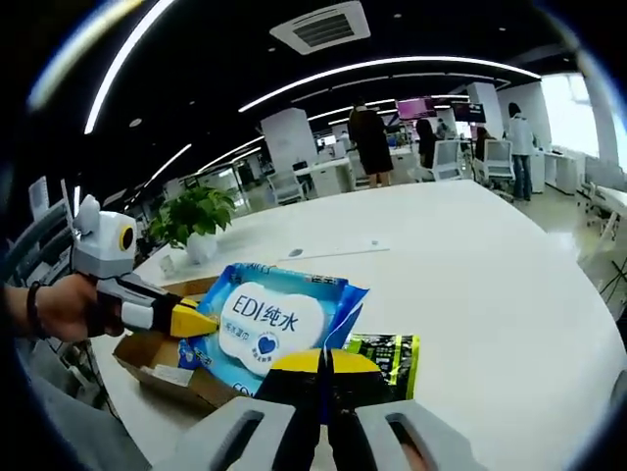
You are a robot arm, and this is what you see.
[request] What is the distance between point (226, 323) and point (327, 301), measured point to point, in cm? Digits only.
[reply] 9.7
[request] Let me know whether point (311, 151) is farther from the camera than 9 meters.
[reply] no
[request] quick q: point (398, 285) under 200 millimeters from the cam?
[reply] no
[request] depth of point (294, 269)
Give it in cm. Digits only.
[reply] 49.3
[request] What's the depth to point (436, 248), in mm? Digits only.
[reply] 400
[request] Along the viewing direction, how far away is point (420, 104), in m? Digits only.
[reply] 2.290
